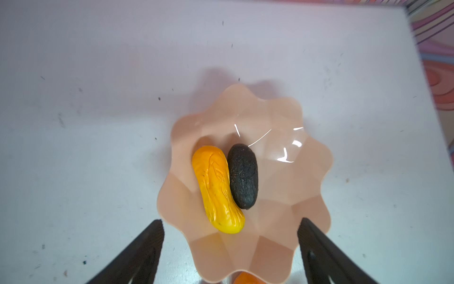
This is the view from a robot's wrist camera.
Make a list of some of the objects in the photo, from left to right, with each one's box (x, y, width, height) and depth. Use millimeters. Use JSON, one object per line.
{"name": "pink scalloped bowl", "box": [157, 84, 176, 200], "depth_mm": 275}
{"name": "yellow toy vegetable", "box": [192, 146, 53, 88], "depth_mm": 210}
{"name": "black oblong object", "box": [227, 144, 31, 65], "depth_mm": 230}

